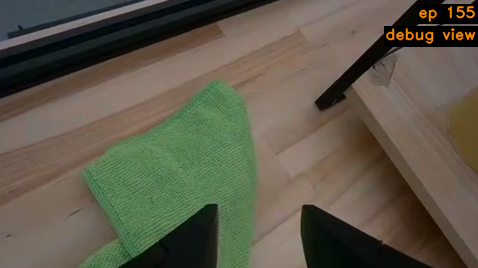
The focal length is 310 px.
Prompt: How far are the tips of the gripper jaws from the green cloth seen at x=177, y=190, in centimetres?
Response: around 9.3 cm

